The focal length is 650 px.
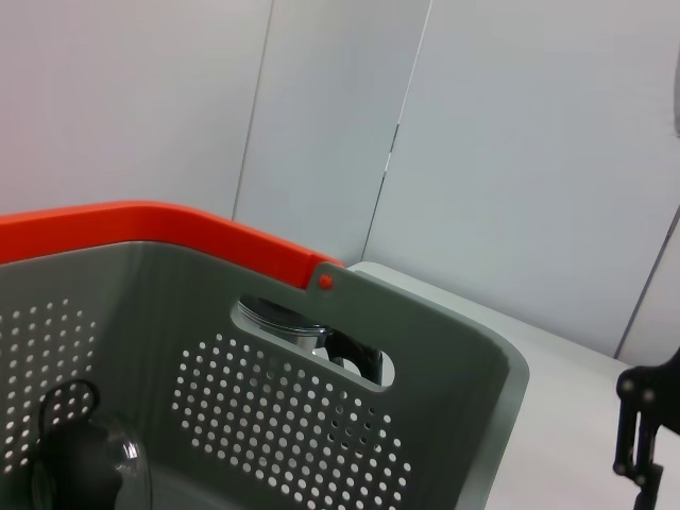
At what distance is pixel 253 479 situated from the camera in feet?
1.413

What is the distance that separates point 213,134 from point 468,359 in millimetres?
320

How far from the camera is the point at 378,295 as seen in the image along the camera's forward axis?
37.0cm

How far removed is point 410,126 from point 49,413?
0.677 meters

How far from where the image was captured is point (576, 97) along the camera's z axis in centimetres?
83.4

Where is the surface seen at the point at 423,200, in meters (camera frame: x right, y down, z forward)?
(0.133, -0.088, 0.955)

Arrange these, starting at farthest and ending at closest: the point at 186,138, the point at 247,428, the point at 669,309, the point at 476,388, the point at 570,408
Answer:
the point at 669,309 > the point at 570,408 > the point at 186,138 > the point at 247,428 > the point at 476,388

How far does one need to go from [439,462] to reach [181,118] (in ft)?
1.068

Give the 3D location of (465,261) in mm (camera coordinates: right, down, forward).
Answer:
(195, 3, 950)

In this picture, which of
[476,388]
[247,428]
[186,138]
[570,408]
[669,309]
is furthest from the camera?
[669,309]

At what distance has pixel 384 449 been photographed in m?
0.382

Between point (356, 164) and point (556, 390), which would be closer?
point (556, 390)

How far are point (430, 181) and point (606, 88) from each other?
0.838 ft

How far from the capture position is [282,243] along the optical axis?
1.297ft

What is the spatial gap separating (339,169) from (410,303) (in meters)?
0.485

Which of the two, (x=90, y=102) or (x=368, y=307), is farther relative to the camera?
(x=90, y=102)

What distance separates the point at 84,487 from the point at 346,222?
610 millimetres

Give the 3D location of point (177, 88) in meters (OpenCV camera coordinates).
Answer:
(-0.118, -0.131, 0.497)

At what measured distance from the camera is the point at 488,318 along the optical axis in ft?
2.945

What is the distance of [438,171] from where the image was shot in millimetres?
935

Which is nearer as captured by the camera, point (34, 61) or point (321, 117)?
point (34, 61)

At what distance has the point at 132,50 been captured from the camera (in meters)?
0.443

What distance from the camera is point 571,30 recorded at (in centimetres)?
81.6
